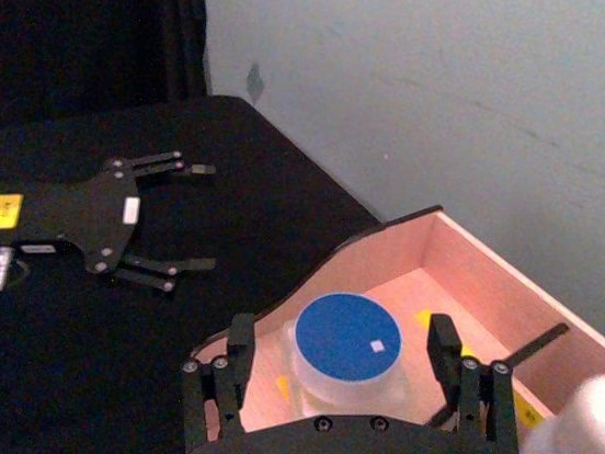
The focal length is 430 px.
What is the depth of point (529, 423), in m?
0.206
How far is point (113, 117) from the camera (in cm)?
69.4
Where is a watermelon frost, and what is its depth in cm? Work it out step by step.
Position in the image: (349, 339)
Opposite edges: (291, 352), (399, 354)
Apparent size = sqrt((399 - 291)**2 + (354 - 352)**2) = 108 px
True size ~ 5.1 cm
Distance = focal length * true size / apparent size = 430 * 5.1 / 108 = 20.3 cm
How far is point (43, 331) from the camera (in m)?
0.356
